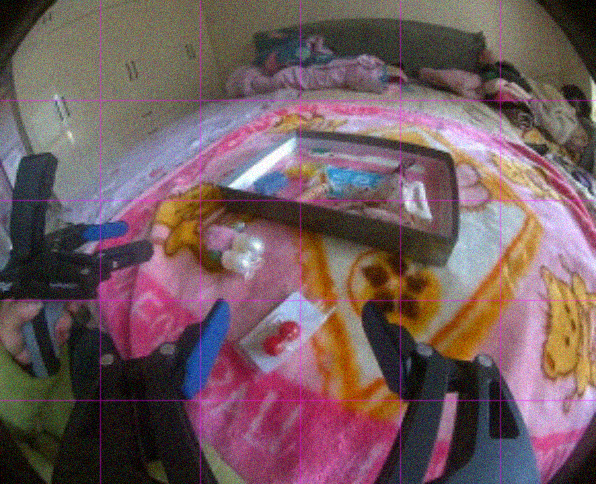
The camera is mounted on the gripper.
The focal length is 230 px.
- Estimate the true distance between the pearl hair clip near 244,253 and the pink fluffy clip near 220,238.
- Around 1.4 inches.
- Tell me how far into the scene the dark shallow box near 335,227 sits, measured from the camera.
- Around 9.4 inches.
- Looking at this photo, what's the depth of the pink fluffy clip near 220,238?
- Around 9.3 inches.
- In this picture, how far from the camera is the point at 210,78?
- Around 83.5 inches.
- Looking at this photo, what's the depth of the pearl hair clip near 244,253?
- Around 8.9 inches.
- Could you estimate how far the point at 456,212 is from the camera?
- Around 8.2 inches.
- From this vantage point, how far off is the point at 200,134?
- Around 27.1 inches.
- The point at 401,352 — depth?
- Around 2.9 inches.
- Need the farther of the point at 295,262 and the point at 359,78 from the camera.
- The point at 359,78.
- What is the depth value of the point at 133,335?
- Around 7.5 inches.
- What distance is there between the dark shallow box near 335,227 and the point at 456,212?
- Around 5.6 inches.
